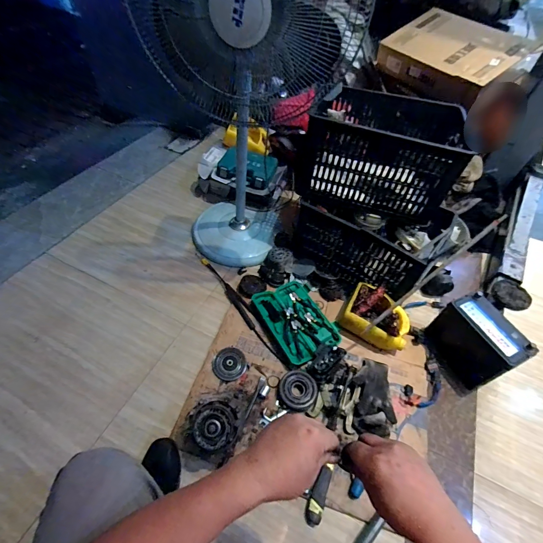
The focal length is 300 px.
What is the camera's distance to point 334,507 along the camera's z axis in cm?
76.0

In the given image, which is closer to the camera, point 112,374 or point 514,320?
point 112,374

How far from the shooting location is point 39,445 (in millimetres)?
775

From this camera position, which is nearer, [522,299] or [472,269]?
[522,299]

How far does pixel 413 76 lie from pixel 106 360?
74.47 inches

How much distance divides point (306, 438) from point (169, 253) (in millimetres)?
1033

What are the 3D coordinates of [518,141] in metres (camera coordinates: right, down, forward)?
(1.201, -0.634, 1.473)

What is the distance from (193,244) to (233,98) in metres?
0.607

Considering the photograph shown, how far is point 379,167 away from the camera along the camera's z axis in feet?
3.171

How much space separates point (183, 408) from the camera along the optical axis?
2.853ft

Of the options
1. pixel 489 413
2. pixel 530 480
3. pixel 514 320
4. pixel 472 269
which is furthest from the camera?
pixel 472 269

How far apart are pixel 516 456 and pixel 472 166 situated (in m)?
1.134

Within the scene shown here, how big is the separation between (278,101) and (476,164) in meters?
0.939

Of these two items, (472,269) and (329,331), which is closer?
(329,331)

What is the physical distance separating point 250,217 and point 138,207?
515 millimetres

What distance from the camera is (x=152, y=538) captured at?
0.291 m

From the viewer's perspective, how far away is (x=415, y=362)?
1023 mm

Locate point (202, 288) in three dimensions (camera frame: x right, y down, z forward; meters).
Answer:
(-0.258, 0.065, 1.140)

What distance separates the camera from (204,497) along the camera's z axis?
1.024 feet

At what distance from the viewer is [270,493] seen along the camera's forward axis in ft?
1.047

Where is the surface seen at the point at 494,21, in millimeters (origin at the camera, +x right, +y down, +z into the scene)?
(1361, -1526, 1850)

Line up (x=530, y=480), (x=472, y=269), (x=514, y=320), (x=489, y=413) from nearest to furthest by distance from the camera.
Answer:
(x=530, y=480)
(x=489, y=413)
(x=514, y=320)
(x=472, y=269)

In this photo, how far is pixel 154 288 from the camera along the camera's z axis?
1120mm
